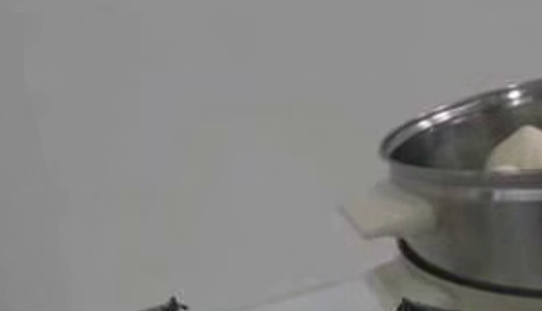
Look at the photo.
Prompt: Looking at this photo, what's the depth of pixel (519, 135)? [cm] Digits only.
Response: 47.3

Prompt: does pixel (82, 155) sit further than 100 cm away from the lens
Response: no

Prompt: Tell me the distance from the viewpoint to pixel (295, 290). [cm] Digits only.
Response: 75.9

Prompt: For this image, is pixel (346, 119) less than 100 cm away from the camera?
Response: yes

